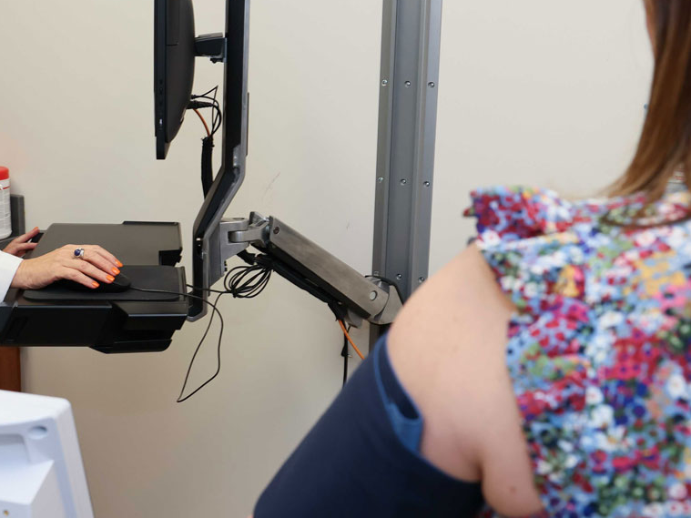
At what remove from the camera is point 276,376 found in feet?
7.38

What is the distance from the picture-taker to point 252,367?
2.27 metres

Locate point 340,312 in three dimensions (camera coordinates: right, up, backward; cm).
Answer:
(-1, -10, -176)

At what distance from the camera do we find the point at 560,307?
0.58 metres

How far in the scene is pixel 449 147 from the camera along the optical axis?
196 cm

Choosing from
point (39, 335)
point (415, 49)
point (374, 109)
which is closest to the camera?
point (39, 335)

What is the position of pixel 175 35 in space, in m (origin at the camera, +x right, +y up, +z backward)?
(-0.26, 0.33, -1.41)

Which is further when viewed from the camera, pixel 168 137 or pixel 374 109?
pixel 374 109

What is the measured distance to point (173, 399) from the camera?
7.87 ft

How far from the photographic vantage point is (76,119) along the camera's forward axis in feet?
7.62

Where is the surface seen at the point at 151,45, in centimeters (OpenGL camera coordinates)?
(-46, 51, -223)

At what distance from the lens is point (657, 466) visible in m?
0.57

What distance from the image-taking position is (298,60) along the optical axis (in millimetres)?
2053

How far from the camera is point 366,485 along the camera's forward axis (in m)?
0.63

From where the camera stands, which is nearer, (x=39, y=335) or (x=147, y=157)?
(x=39, y=335)

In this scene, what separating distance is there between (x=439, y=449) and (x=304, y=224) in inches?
60.8

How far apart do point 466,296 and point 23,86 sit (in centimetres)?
203

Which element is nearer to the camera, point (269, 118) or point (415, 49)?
point (415, 49)

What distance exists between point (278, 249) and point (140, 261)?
0.24m

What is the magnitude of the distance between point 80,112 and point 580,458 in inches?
77.7

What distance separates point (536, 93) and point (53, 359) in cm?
146

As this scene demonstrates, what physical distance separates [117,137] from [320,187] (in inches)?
21.7

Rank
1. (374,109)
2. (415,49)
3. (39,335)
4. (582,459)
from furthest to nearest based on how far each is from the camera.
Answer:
(374,109)
(415,49)
(39,335)
(582,459)
